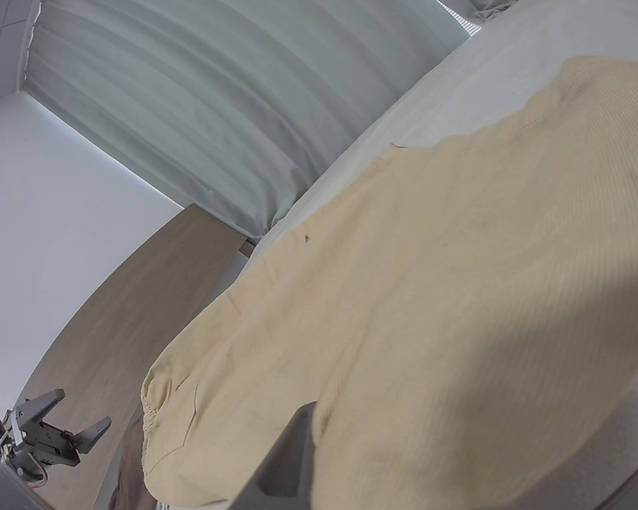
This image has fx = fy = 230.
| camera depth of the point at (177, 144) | 1079 mm |
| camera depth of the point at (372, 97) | 851 mm |
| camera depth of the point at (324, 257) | 188 mm |
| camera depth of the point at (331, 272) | 177 mm |
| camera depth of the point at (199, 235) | 1165 mm |
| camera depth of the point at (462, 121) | 184 mm |
